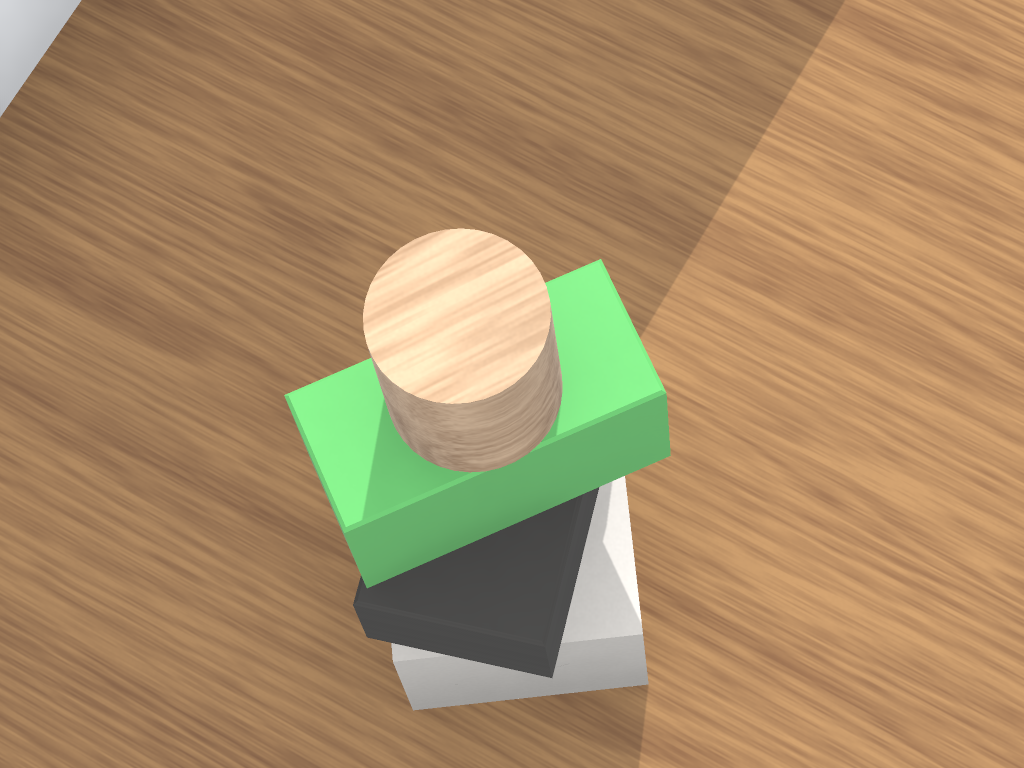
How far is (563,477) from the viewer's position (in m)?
0.538

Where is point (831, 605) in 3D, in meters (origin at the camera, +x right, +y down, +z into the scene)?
(0.065, 0.045, 0.605)

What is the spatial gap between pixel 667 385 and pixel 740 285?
0.027 meters

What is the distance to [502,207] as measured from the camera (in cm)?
64.1

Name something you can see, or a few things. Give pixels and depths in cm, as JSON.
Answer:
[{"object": "block", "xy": [459, 508], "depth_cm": 53.0}]

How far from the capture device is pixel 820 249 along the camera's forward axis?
0.632 meters

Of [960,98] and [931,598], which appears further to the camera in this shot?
[960,98]

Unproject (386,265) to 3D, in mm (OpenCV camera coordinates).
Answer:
(-21, -20, 495)

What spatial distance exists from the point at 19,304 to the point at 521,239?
0.109 meters

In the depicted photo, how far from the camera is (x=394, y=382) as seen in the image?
1.599ft

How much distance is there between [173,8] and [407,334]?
0.198 meters

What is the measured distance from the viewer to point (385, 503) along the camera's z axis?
1.696 feet

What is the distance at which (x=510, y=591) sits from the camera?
0.546m

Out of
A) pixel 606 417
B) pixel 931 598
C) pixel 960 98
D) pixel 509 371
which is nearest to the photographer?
pixel 509 371

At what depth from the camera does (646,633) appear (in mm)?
605

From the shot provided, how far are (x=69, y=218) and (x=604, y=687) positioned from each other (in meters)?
0.158

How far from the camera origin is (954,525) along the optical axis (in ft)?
1.997

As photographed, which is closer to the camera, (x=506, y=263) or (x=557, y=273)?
(x=506, y=263)
